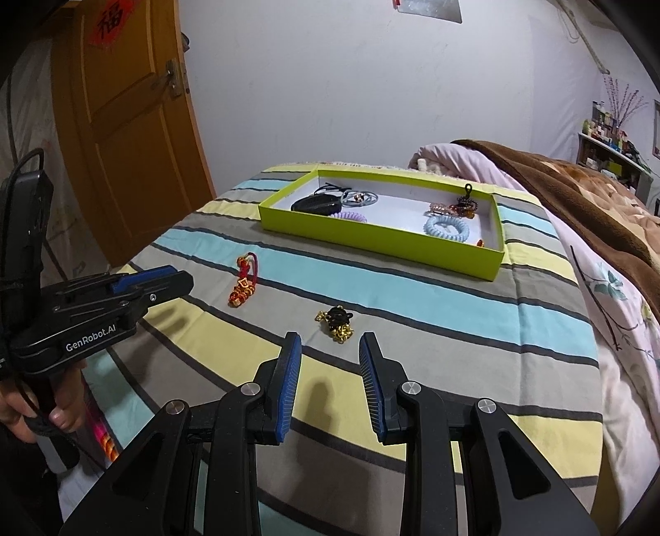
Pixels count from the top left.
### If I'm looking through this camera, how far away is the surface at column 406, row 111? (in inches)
43.2 in

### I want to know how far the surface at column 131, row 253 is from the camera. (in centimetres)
124.1 cm

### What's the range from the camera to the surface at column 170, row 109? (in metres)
0.725 m

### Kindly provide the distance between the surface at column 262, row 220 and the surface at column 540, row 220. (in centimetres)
40.6 cm

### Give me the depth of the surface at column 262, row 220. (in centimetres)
30.7 cm

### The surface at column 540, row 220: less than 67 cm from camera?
Yes

